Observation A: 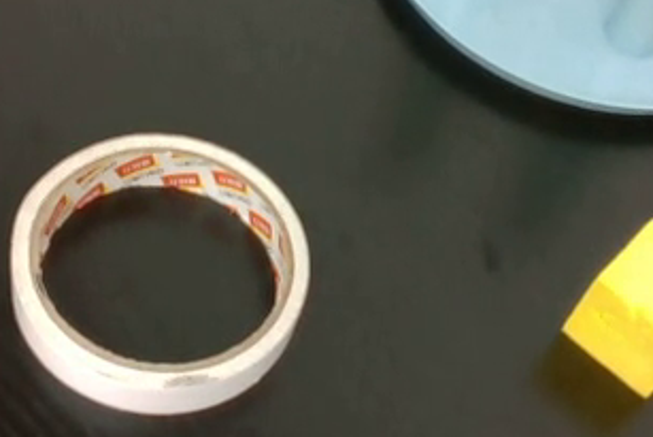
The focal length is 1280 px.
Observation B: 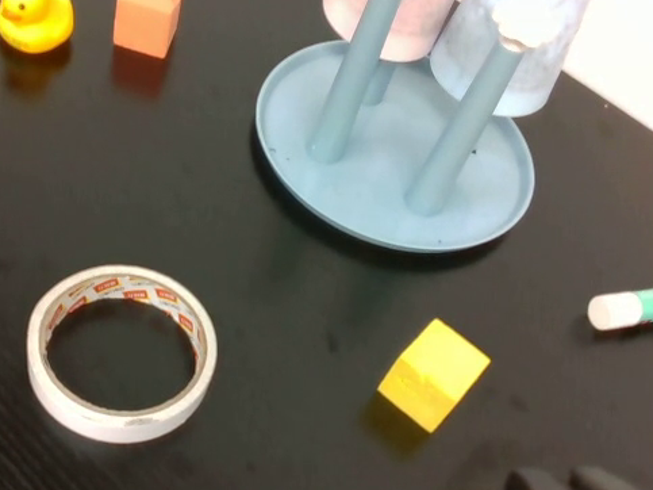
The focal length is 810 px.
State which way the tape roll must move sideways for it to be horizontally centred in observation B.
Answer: Right
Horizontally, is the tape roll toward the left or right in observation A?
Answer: Left
